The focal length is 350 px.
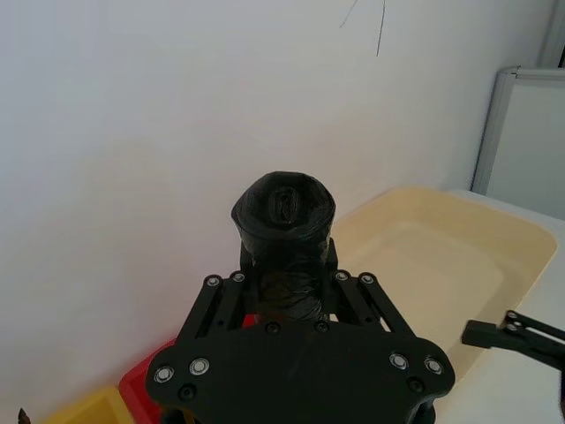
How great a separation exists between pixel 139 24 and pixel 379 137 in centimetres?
40.7

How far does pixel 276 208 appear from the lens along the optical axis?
0.477ft

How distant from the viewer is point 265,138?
409 millimetres

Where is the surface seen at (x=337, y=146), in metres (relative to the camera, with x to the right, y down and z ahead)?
(0.082, -0.099, 0.508)

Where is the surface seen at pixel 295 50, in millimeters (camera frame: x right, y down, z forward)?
(15, -184, 391)

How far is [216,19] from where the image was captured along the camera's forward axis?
0.314 meters

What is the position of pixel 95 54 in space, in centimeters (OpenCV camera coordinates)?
(-14.1, -12.1, 26.0)

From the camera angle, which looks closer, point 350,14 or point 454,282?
point 350,14

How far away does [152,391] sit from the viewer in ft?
0.310

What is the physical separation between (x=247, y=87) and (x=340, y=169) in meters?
0.219

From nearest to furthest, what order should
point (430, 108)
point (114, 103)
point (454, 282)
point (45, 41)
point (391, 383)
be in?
point (391, 383), point (45, 41), point (114, 103), point (454, 282), point (430, 108)

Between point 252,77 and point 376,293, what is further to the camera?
point 252,77

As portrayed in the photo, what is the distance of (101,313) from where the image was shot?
1.095ft

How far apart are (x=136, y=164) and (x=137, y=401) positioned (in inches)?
8.75

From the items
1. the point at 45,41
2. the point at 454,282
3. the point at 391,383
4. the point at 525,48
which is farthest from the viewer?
the point at 525,48

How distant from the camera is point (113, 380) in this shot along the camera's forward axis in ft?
1.197

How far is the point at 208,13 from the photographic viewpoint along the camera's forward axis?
0.308 meters

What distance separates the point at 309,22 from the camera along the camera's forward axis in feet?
1.276

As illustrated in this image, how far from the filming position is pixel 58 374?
31.9 cm

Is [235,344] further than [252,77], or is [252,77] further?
[252,77]

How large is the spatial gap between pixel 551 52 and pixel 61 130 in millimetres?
1210

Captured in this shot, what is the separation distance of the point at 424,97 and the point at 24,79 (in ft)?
1.935

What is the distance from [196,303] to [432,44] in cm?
60.7
